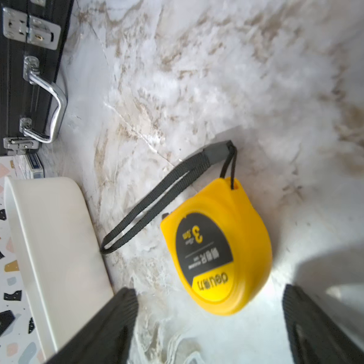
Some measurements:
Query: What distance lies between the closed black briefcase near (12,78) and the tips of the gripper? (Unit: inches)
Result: 11.9
